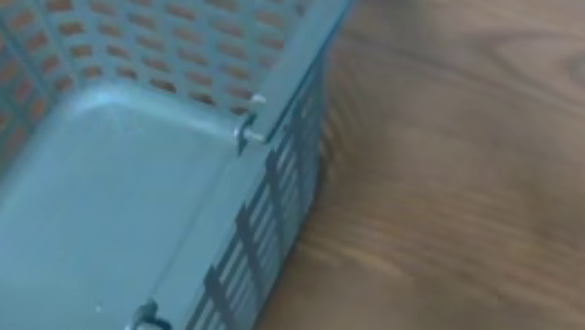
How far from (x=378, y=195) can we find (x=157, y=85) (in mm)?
201

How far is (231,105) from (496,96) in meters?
0.239

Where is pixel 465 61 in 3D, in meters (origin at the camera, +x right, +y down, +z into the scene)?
(0.163, -0.098, 0.682)

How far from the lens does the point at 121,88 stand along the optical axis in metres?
0.650

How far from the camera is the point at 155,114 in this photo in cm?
64.9

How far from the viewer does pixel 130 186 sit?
2.033ft

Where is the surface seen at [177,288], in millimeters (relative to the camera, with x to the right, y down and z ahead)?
(-46, 51, 308)

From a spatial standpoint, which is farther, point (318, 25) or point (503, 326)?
point (503, 326)

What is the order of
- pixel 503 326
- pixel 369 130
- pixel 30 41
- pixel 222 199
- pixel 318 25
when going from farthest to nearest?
pixel 369 130, pixel 30 41, pixel 503 326, pixel 318 25, pixel 222 199

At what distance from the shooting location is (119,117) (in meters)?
0.653

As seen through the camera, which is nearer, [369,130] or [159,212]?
[159,212]

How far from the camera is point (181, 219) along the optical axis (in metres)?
0.599

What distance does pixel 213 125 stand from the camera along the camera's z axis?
2.075ft

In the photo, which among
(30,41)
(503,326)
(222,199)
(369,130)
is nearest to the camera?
(222,199)

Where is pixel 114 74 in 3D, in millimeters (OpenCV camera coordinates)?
(-141, -72, 644)

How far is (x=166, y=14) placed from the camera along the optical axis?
546 mm

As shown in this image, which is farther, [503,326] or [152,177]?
[152,177]

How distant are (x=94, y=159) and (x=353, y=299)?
241 mm

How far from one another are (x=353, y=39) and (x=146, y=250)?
279mm

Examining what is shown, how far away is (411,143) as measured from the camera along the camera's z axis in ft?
2.104

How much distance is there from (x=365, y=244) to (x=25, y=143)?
28.1cm

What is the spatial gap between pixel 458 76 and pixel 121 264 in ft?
1.105

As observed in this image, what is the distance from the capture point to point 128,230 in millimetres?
600
